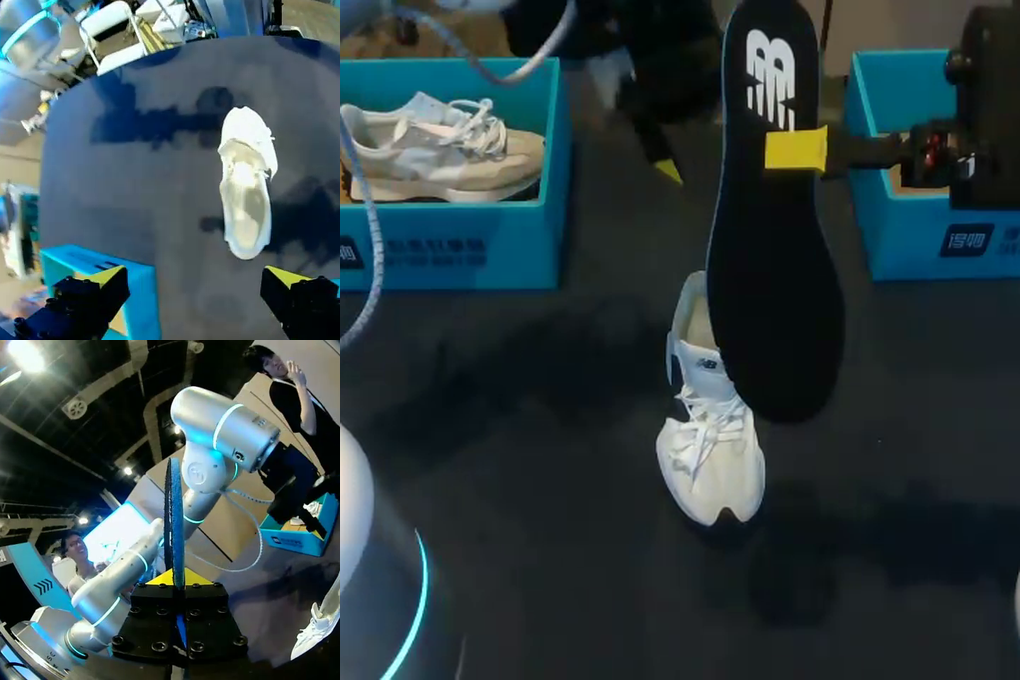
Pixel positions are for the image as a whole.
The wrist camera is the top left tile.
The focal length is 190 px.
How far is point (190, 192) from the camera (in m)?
0.425
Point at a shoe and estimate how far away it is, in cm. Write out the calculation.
Location: (244, 194)
Edges: (219, 184), (267, 182)
Span in pixels = √((267 - 219)² + (184 - 182)²) = 48 px
True span ≈ 7.5 cm
Depth = focal length · true span / span in pixels = 190 · 7.5 / 48 = 29.7 cm
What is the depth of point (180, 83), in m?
0.439
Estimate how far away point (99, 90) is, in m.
0.540
